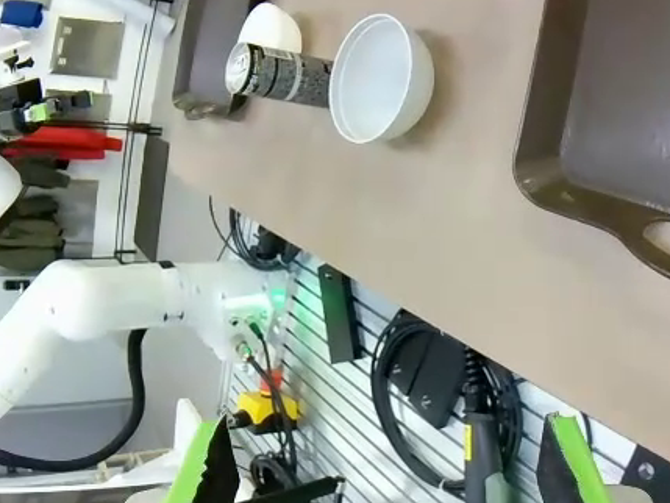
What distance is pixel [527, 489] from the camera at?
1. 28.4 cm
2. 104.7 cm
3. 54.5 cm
3.
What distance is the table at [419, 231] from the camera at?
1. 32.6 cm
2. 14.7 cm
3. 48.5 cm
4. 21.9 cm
3.
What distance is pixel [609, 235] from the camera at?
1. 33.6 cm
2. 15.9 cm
1.
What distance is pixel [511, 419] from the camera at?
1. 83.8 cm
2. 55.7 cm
2.
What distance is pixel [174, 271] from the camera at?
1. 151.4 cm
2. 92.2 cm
2.
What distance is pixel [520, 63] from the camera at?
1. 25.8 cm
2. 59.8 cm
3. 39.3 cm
3.
